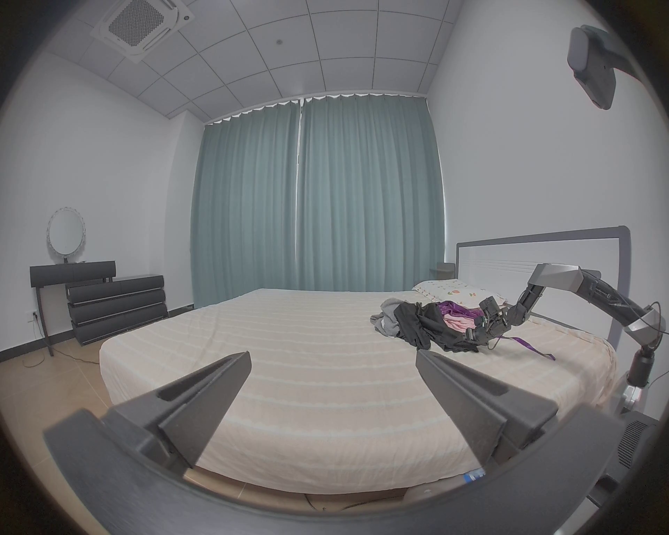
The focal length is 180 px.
- The spot at (x=344, y=138) is it farther from camera than the spot at (x=373, y=299)? Yes or no?
- yes
- The spot at (x=280, y=105) is it farther from camera than the spot at (x=383, y=408)? Yes or no?
- yes
- How far into the scene is the spot at (x=267, y=198), counting from the camera?
- 2.00 metres
- At what distance from the camera does the spot at (x=180, y=304) appear?
- 2.01 metres
- distance from camera to the spot at (x=175, y=305)?
- 1.94 metres
